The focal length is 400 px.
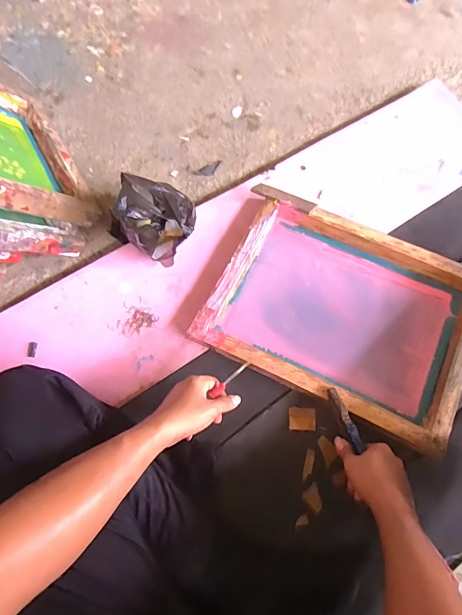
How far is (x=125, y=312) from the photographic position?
734 mm

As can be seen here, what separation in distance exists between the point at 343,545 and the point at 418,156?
80.5 centimetres

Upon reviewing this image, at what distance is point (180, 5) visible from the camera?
42.17 inches

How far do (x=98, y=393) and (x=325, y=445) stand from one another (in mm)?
386

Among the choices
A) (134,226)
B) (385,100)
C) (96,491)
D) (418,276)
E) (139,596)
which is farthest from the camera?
(385,100)

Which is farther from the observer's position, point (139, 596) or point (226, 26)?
point (226, 26)

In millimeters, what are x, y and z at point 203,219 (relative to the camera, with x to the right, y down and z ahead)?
(-56, -178, 817)

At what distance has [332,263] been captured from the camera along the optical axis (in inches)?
30.93

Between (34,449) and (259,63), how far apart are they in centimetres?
101.8

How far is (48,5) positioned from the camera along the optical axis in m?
1.070

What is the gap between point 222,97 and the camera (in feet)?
3.207

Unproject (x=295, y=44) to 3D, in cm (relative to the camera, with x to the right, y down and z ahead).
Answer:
(17.0, -68.8, 106.4)

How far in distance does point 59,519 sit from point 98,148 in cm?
77.4

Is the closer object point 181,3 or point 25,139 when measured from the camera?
point 25,139

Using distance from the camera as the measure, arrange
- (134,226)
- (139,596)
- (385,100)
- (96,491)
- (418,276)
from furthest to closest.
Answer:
1. (385,100)
2. (418,276)
3. (134,226)
4. (139,596)
5. (96,491)

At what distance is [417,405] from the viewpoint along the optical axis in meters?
0.679

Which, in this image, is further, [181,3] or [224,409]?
[181,3]

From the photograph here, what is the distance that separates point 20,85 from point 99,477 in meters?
0.877

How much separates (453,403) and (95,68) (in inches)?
42.14

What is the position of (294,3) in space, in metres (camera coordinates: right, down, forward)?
(0.177, -0.844, 1.132)

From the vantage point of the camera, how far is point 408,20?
3.659ft

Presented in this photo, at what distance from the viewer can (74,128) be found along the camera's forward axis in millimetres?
918

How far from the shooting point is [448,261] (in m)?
0.745
